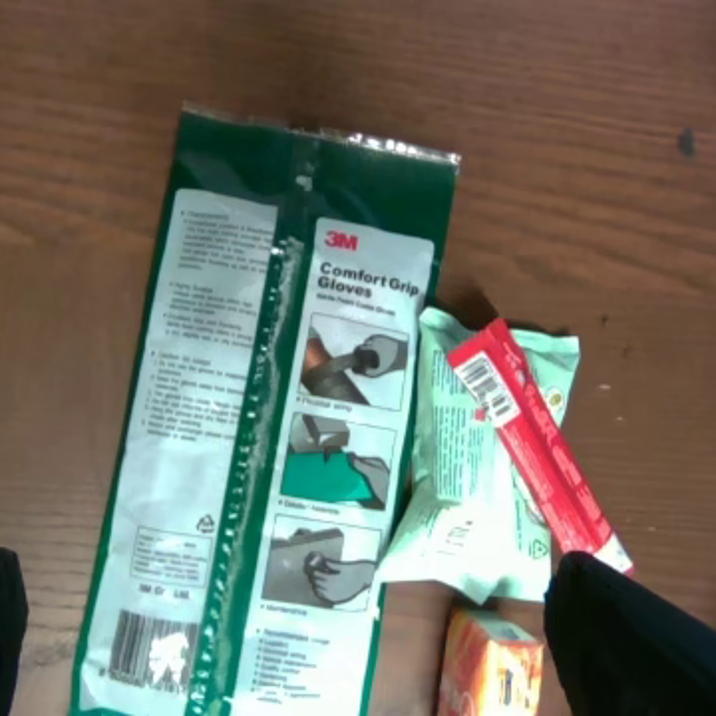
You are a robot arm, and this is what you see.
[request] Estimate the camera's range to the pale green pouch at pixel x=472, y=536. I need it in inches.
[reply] 11.2 inches.
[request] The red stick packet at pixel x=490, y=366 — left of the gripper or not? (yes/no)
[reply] No.
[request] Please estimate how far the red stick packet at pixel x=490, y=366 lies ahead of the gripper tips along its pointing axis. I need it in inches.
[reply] 7.2 inches forward.
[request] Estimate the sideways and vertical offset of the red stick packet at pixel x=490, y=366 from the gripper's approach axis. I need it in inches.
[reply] Move 3.6 inches to the right and 2.2 inches down.
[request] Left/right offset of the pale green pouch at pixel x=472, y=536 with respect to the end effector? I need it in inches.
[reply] Should be 3.3 inches to the right.
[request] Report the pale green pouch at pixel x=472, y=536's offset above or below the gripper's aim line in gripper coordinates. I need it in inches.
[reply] The gripper's vertical error to the pale green pouch at pixel x=472, y=536, expressed in its own frame, is 4.9 inches down.
